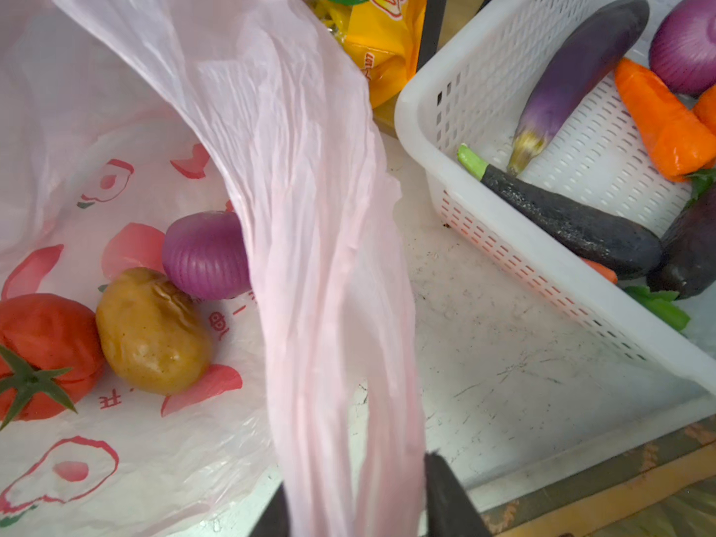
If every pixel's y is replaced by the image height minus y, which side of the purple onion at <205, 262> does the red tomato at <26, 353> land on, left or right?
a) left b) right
a
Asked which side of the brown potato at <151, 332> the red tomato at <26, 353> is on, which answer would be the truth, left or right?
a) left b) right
a
